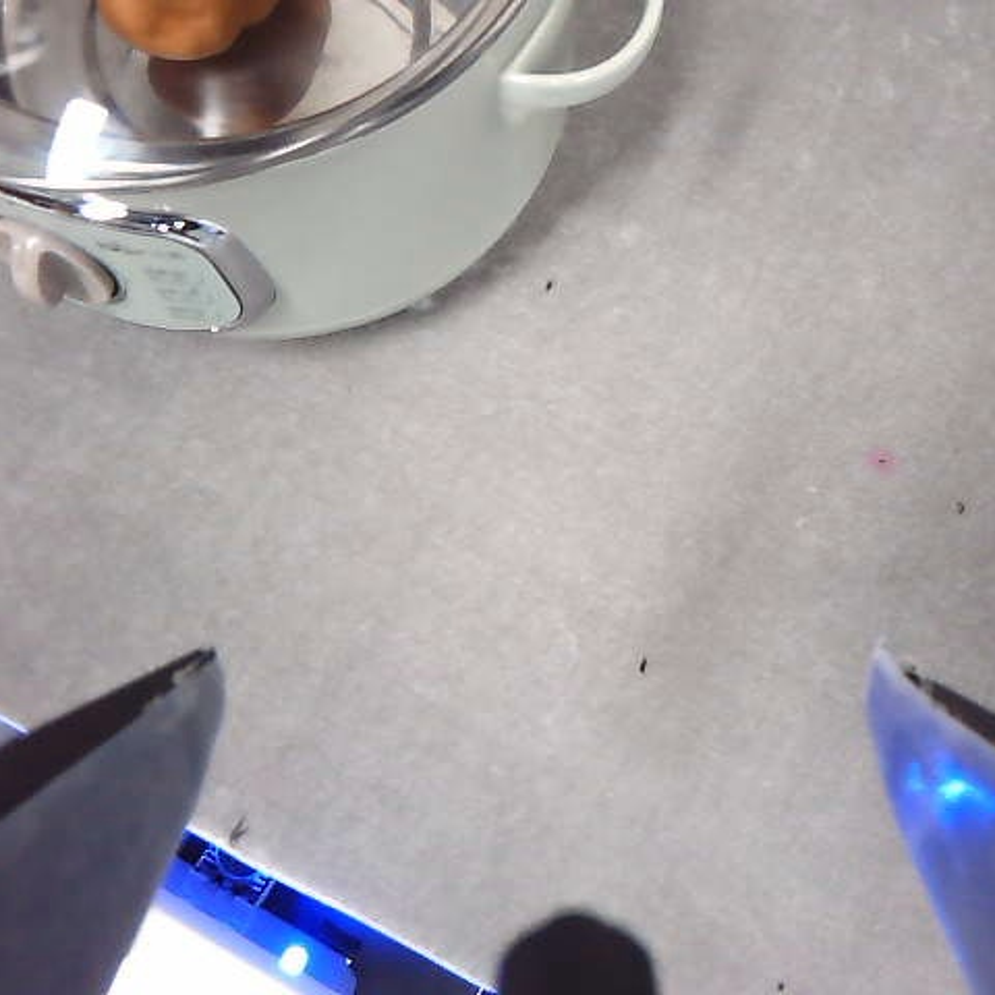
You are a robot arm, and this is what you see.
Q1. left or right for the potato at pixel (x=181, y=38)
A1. left

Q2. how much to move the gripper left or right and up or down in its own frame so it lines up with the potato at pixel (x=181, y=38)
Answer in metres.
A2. left by 0.135 m, up by 0.103 m

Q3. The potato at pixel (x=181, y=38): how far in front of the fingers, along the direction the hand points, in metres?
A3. around 0.255 m

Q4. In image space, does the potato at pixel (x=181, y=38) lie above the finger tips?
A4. yes

